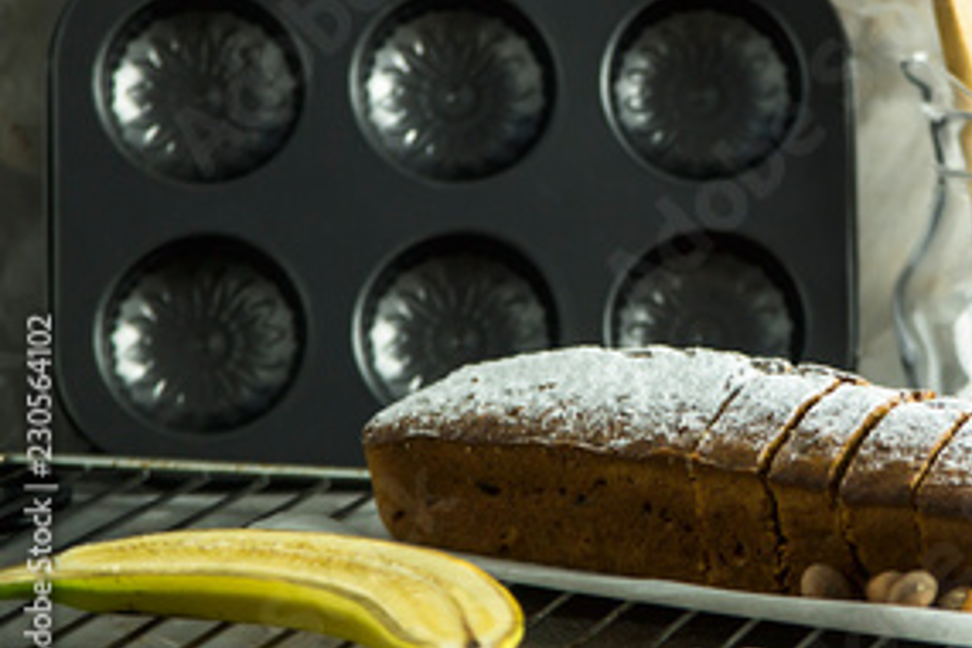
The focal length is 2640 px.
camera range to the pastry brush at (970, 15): 0.853 metres
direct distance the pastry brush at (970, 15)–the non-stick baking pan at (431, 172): 0.212 metres
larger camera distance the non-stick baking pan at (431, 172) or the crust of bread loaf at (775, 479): the non-stick baking pan
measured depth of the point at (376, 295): 0.930 metres
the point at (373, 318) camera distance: 0.928 metres
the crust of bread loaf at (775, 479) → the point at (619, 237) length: 0.216 metres
